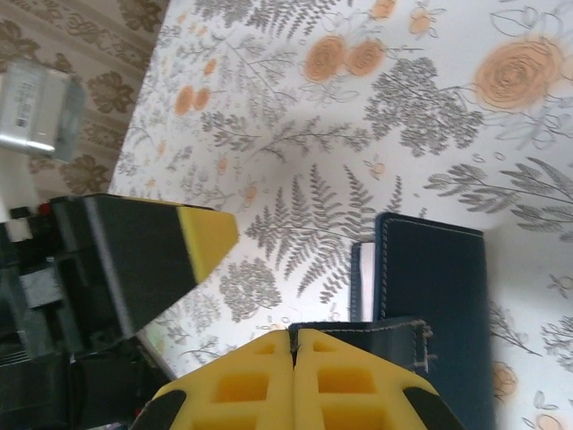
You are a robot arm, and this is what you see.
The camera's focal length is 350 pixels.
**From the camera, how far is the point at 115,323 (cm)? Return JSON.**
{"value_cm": 14.4}

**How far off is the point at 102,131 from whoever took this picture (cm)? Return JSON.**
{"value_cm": 56.7}

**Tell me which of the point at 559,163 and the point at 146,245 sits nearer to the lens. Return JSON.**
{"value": "point at 146,245"}

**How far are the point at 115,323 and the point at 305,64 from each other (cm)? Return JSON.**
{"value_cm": 25.3}

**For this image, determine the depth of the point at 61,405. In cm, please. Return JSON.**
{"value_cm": 28.8}

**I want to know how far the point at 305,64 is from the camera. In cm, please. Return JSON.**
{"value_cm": 30.4}

